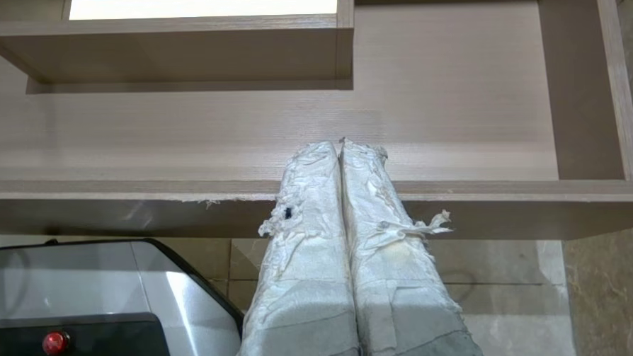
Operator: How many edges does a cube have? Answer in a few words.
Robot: Twelve edges
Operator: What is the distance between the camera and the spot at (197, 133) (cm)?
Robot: 55.5
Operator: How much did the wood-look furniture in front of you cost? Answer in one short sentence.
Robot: I can't tell its price from the photo.
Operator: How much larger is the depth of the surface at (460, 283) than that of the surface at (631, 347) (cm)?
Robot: 15.5
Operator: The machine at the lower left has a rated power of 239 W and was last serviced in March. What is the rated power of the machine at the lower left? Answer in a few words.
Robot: 239 W
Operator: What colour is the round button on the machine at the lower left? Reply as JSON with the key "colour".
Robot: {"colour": "red"}
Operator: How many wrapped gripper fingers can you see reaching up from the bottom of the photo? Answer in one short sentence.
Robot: There are two wrapped gripper fingers.
